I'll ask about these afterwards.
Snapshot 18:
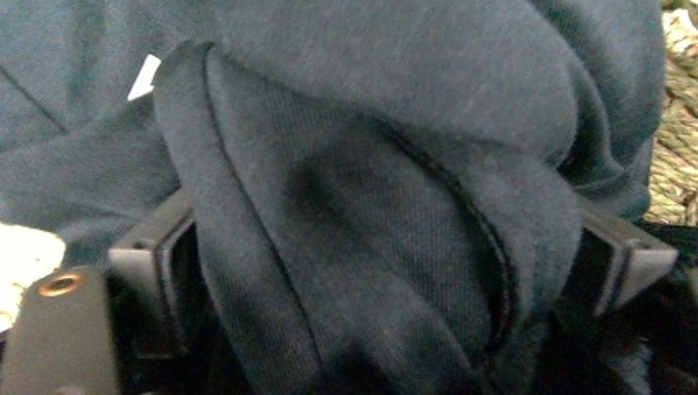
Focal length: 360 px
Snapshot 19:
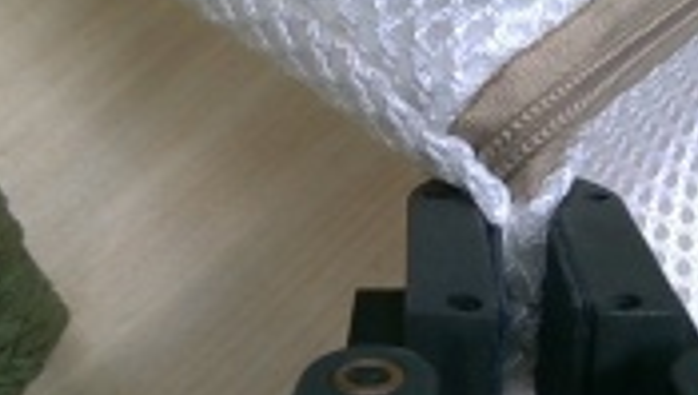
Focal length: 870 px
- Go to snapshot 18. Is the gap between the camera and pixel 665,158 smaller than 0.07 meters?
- no
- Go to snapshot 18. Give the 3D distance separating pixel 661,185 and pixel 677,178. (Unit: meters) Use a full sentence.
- The estimated distance from pixel 677,178 to pixel 661,185 is 0.005 meters.
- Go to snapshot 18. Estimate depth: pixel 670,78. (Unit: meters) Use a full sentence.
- The depth of pixel 670,78 is 0.108 meters.
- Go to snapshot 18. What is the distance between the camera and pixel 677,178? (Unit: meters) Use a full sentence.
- The estimated depth of pixel 677,178 from the camera is 0.117 meters.
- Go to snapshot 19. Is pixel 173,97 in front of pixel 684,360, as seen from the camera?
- no
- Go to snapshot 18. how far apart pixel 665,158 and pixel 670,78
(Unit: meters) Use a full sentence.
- A straight line from pixel 665,158 to pixel 670,78 would be 0.026 meters long.
